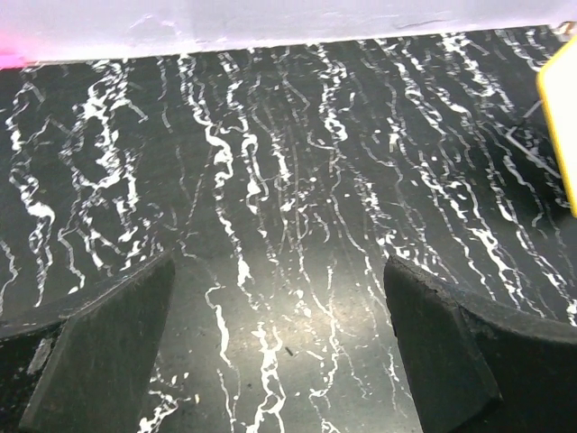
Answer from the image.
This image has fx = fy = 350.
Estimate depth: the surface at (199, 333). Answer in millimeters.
362mm
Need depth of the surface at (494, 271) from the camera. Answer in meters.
0.440m
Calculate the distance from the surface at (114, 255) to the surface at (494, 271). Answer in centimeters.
45.4cm
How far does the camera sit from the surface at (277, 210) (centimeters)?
43.6cm
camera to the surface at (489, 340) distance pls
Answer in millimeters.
73mm
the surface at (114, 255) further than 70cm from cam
No
